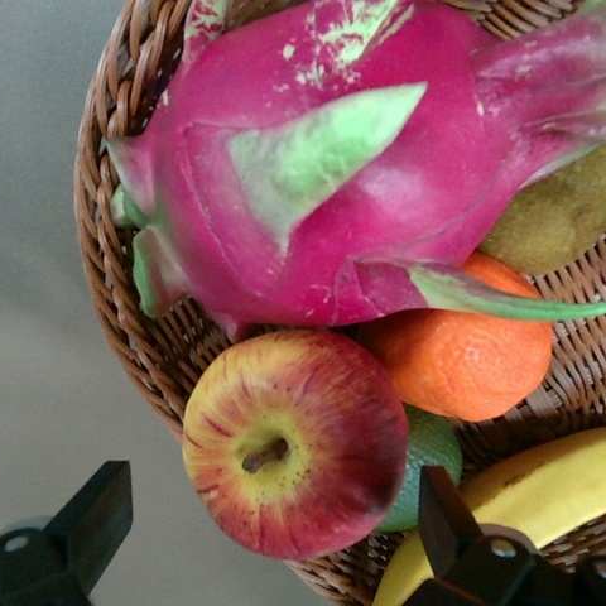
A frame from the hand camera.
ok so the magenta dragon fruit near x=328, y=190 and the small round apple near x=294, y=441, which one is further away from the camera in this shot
The small round apple
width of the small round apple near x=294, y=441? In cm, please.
About 7 centimetres
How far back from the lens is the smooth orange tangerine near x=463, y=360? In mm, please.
About 171 millimetres
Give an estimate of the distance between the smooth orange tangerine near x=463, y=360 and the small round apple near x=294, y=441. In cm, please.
About 7 centimetres
